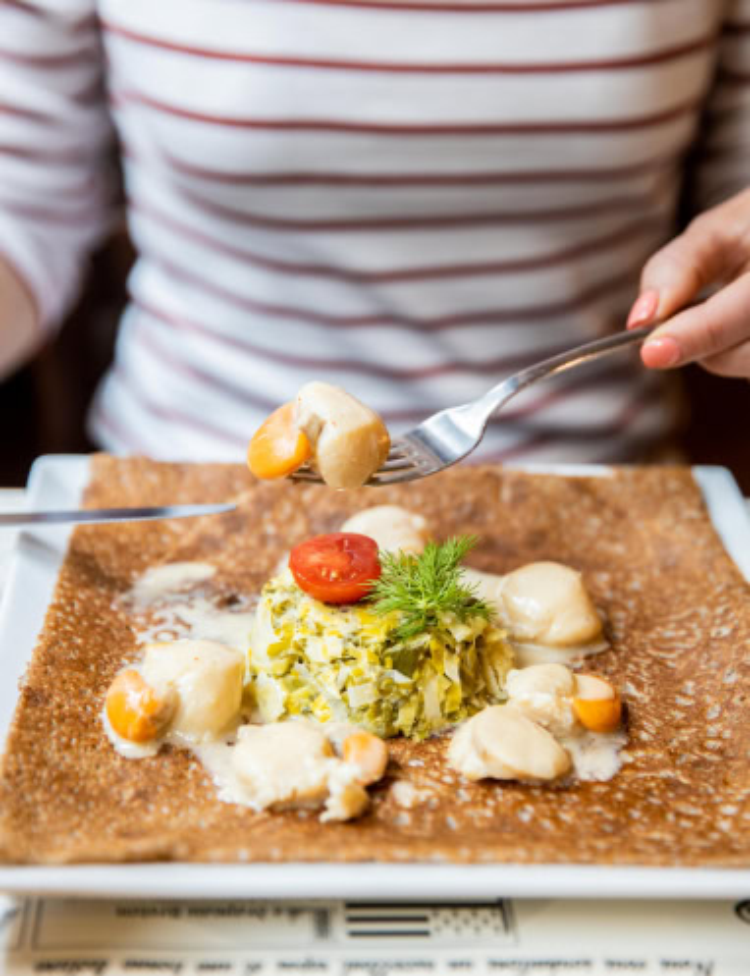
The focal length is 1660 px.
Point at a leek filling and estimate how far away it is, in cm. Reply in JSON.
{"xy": [370, 664], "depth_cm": 49.2}
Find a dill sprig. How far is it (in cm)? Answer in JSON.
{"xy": [427, 588], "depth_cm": 49.6}
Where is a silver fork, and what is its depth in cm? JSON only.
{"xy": [476, 415], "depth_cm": 54.1}
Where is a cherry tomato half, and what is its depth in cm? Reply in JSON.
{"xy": [336, 566], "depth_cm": 50.1}
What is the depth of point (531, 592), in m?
0.54
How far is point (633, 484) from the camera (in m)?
0.62
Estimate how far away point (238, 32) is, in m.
0.62
